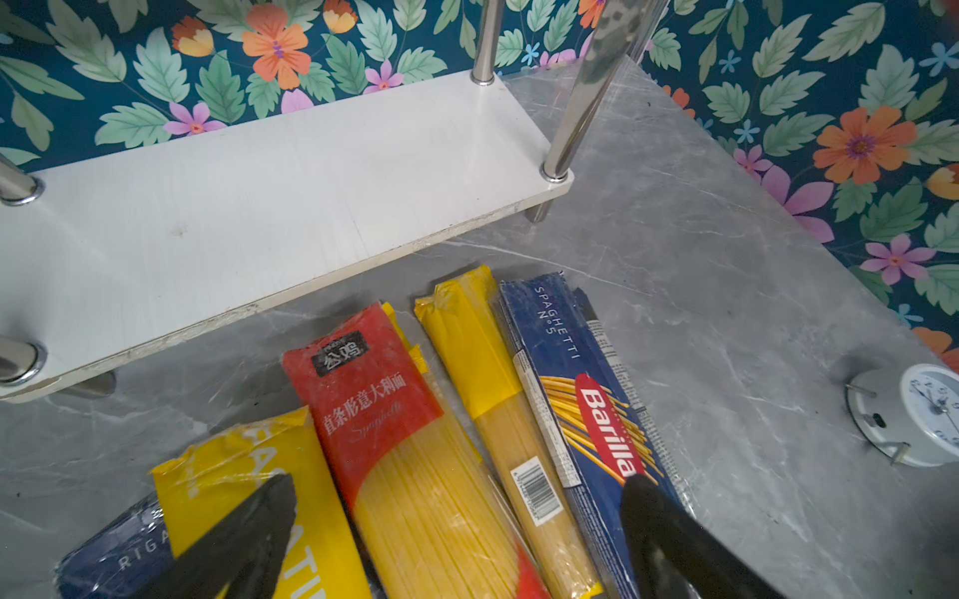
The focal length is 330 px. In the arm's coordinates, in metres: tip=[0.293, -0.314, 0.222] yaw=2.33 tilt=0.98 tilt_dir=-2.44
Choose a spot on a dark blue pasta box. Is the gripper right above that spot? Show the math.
Dark blue pasta box: at (119, 549)
Going straight down, the gripper lands at: (437, 502)
Offset right in the picture ≈ -0.186 m
Offset up in the picture ≈ -0.022 m
Picture right, in the arm's axes = (cos(yaw), sin(yaw)) = (cos(2.33), sin(2.33)) = (-0.688, 0.725)
Picture up, in the arm's axes = (-sin(yaw), cos(yaw)) = (-0.725, -0.688)
Move = offset right × picture right + offset up × picture up = -0.186 × (-0.688, 0.725) + (-0.022) × (-0.725, -0.688) = (0.144, -0.120) m
Target = tip + move = (0.293, -0.314) + (0.144, -0.120) = (0.437, -0.434) m
Distance to move = √(0.144² + (-0.120)²) = 0.187 m
Lined up (within 0.02 m)? 0.187 ≥ 0.02, so no
